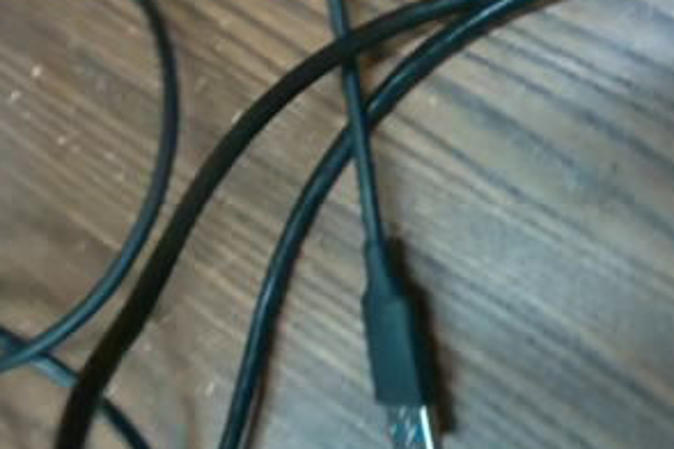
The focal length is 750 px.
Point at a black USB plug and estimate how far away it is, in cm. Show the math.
Position in the image: (400, 349)
Edge pixels: (371, 356), (430, 347)
Size in pixels = √((430 − 371)² + (356 − 347)²) = 60 px
True size ≈ 1.3 cm
Depth = focal length × true size / size in pixels = 750 × 1.3 / 60 = 16.2 cm
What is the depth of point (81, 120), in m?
0.198
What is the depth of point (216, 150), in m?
0.175
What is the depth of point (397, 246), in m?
0.168
